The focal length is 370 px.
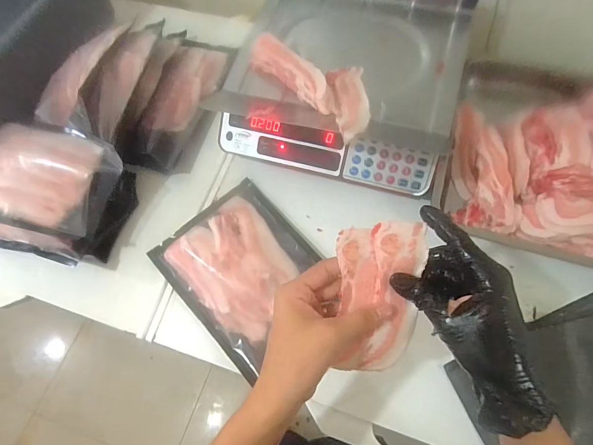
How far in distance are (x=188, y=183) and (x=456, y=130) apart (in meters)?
0.46

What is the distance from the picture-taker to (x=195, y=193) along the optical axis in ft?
2.07

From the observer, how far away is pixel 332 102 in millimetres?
543

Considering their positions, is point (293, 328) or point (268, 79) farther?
point (268, 79)

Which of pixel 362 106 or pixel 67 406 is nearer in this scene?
pixel 362 106

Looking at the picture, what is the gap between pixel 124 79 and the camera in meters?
0.64

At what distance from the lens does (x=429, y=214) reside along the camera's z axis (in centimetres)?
35.8

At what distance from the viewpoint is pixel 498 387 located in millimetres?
300

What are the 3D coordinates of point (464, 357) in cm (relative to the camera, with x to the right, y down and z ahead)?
(14.2, 11.4, 31.5)

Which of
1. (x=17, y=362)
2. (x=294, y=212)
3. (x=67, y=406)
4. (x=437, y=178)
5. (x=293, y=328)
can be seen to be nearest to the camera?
(x=293, y=328)

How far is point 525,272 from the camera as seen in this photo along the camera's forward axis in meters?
0.55

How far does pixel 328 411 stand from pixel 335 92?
1.487 feet

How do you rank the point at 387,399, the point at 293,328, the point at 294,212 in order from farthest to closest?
the point at 294,212, the point at 387,399, the point at 293,328

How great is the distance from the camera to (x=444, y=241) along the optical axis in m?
0.35

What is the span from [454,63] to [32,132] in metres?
0.69

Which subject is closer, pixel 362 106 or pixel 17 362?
pixel 362 106

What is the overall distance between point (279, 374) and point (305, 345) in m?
0.03

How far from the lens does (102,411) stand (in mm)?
1510

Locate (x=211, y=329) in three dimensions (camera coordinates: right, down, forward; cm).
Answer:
(-12.2, 15.4, 53.6)

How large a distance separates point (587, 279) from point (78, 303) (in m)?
0.77

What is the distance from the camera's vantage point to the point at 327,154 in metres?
0.58

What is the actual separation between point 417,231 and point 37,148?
1.938 ft

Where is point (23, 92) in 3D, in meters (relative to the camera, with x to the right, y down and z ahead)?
(-0.466, -0.222, 0.635)
